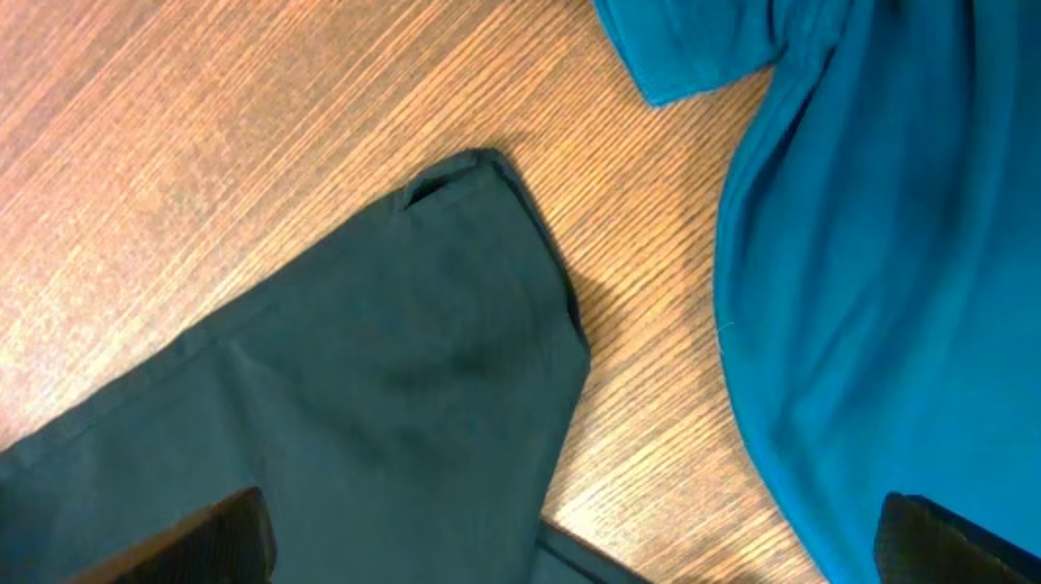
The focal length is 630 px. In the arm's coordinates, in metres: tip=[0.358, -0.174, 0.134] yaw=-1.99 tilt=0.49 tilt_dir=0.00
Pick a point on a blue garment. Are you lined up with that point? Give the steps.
Blue garment: pixel (968, 233)
Where the gripper would land: (673, 389)
Error right in the picture: about 0.099 m
Error up in the picture: about 0.056 m
Picture right, in the arm's axes = (cos(yaw), sin(yaw)) = (cos(-1.99), sin(-1.99)) = (-0.407, -0.913)
Picture up, in the arm's axes = (-sin(yaw), cos(yaw)) = (0.913, -0.407)
Move = error right * picture right + error up * picture up = 0.099 * (-0.407, -0.913) + 0.056 * (0.913, -0.407) = (0.011, -0.113) m
Target = tip + move = (0.358, -0.174) + (0.011, -0.113) = (0.369, -0.287) m
Length of the move = sqrt(0.011^2 + (-0.113)^2) = 0.114 m
Lined up (within 0.02 m)? 0.114 >= 0.02, so no
